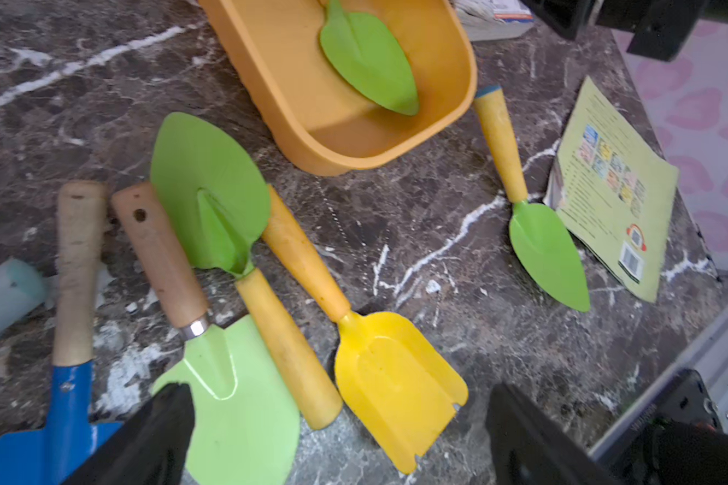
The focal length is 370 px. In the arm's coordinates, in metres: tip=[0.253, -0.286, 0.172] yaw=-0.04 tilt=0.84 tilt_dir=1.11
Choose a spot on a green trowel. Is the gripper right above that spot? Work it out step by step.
Green trowel: pixel (247, 418)
Going straight down, the gripper lands at: (235, 347)
Gap right in the image ≈ 0.011 m
Gap up in the image ≈ -0.039 m
Image right, in the arm's axes = (cos(yaw), sin(yaw)) = (cos(-0.04), sin(-0.04)) = (0.999, -0.040)
Image up, in the arm's axes = (-sin(yaw), cos(yaw)) = (0.040, 0.999)
Move = gap right · image right + gap up · image up = 0.011 · (0.999, -0.040) + (-0.039) · (0.040, 0.999) = (0.009, -0.039) m
Target = tip + move = (0.253, -0.286) + (0.009, -0.039) = (0.262, -0.325) m
Length of the move = √(0.009² + (-0.039)²) = 0.040 m
Lined up (within 0.02 m)? 0.040 ≥ 0.02, so no
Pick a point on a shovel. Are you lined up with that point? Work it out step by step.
Shovel: pixel (542, 242)
Going straight down, the gripper lands at: (235, 347)
Gap right in the image ≈ 0.280 m
Gap up in the image ≈ 0.078 m
Image right, in the arm's axes = (cos(yaw), sin(yaw)) = (cos(-0.04), sin(-0.04)) = (0.999, -0.040)
Image up, in the arm's axes = (-sin(yaw), cos(yaw)) = (0.040, 0.999)
Move = gap right · image right + gap up · image up = 0.280 · (0.999, -0.040) + 0.078 · (0.040, 0.999) = (0.283, 0.067) m
Target = tip + move = (0.253, -0.286) + (0.283, 0.067) = (0.536, -0.219) m
Length of the move = √(0.283² + 0.067²) = 0.291 m
Lined up (within 0.02 m)? 0.291 ≥ 0.02, so no
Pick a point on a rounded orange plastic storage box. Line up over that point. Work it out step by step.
Rounded orange plastic storage box: pixel (334, 131)
Going straight down, the gripper lands at: (235, 347)
Gap right in the image ≈ 0.064 m
Gap up in the image ≈ 0.148 m
Image right, in the arm's axes = (cos(yaw), sin(yaw)) = (cos(-0.04), sin(-0.04)) = (0.999, -0.040)
Image up, in the arm's axes = (-sin(yaw), cos(yaw)) = (0.040, 0.999)
Move = gap right · image right + gap up · image up = 0.064 · (0.999, -0.040) + 0.148 · (0.040, 0.999) = (0.070, 0.145) m
Target = tip + move = (0.253, -0.286) + (0.070, 0.145) = (0.323, -0.141) m
Length of the move = √(0.070² + 0.145²) = 0.161 m
Lined up before the move (within 0.02 m)? 0.161 ≥ 0.02, so no
